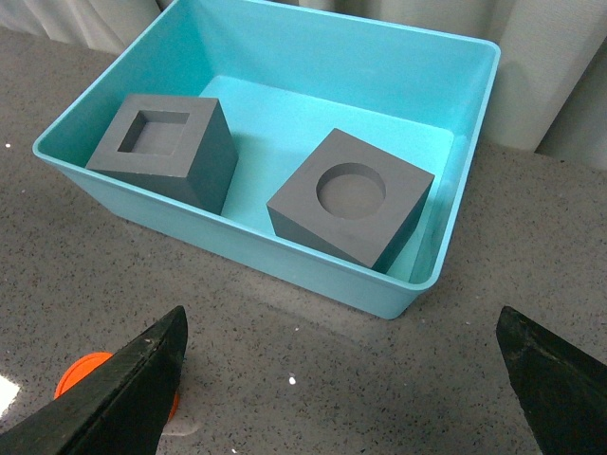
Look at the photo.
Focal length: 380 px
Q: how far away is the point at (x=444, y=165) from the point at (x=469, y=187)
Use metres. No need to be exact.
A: 0.03
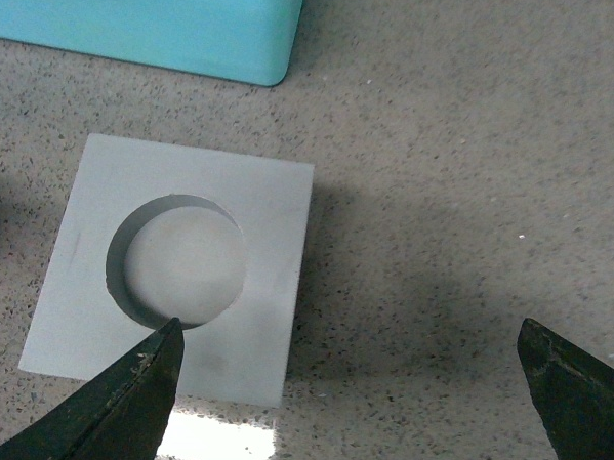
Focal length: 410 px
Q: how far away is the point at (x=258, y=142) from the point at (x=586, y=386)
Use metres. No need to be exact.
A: 0.21
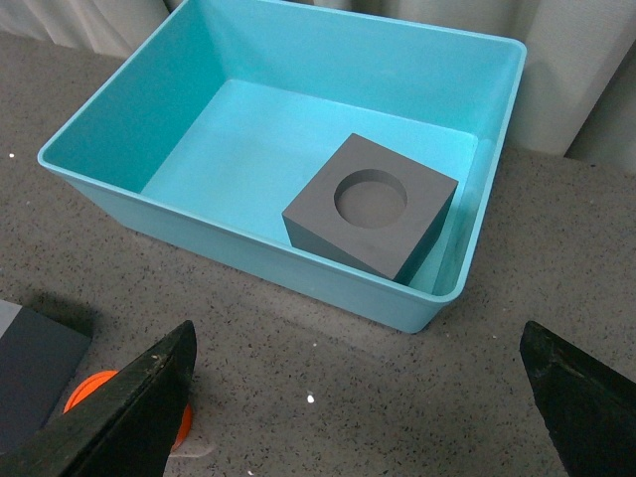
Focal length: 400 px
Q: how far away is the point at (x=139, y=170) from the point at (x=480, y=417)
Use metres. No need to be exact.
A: 0.37
